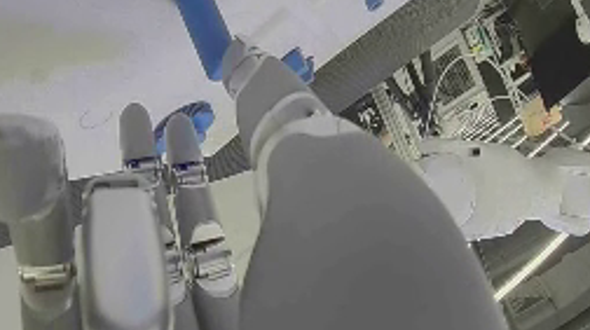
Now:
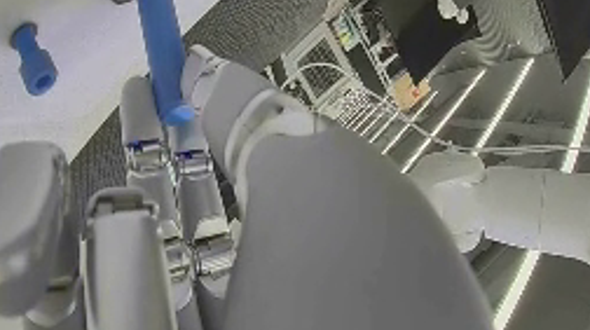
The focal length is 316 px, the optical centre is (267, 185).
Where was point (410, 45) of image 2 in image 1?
[545, 66]
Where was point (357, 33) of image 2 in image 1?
[489, 46]
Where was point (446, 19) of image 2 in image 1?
[583, 44]
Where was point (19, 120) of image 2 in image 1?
[322, 27]
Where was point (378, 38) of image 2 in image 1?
[511, 54]
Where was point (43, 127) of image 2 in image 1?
[323, 39]
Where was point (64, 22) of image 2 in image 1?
out of view
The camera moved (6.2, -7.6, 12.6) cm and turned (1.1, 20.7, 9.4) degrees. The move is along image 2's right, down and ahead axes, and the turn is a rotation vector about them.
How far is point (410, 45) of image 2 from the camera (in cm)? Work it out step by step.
Match in image 1: (545, 66)
Lens distortion: too large to triangulate
Depth ≈ 260.3 cm
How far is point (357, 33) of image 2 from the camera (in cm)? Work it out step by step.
Match in image 1: (489, 46)
Lens distortion: too large to triangulate
Depth ≈ 286.7 cm
